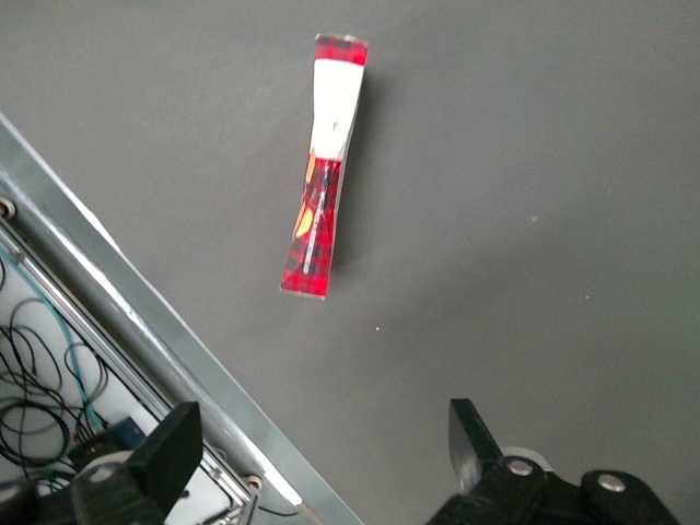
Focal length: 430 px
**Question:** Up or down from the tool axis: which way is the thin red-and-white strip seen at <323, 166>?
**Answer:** Up

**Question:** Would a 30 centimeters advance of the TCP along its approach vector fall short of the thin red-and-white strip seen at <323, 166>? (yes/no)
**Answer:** No

